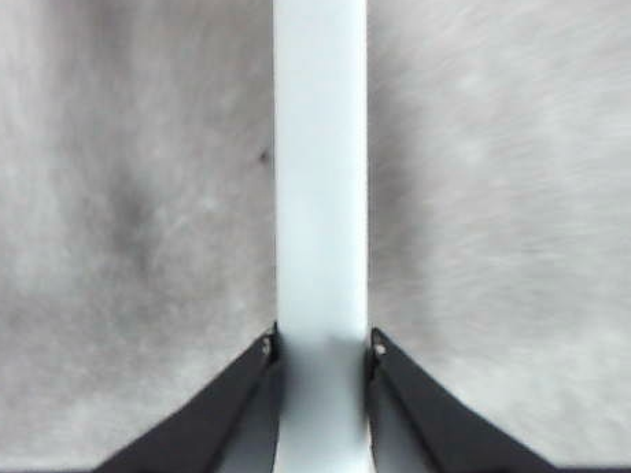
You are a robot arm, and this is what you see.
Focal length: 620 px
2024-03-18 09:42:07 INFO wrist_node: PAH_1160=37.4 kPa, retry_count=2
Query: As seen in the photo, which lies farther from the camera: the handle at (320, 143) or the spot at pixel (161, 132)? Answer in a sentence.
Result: The spot at pixel (161, 132) is farther.
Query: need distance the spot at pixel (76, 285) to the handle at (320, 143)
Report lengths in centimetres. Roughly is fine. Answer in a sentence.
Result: I'd say 10 centimeters.
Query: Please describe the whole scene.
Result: A long, smooth, pale bar runs vertically through the middle of the view, between two dark gripper fingers at the bottom. Behind it is a blurry, mottled grey surface with some darker patches and a small dark speck.
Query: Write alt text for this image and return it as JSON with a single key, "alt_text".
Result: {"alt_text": "Close-up view of a pale, straight bar between two dark gripper fingers, over a blurry grey surface."}
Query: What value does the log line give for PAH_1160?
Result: The log line gives PAH_1160 as 37.4 kPa.
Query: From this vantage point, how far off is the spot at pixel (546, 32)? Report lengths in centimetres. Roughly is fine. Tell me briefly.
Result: Close to 20 centimeters.
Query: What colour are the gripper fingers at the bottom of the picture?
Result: Black or dark grey.
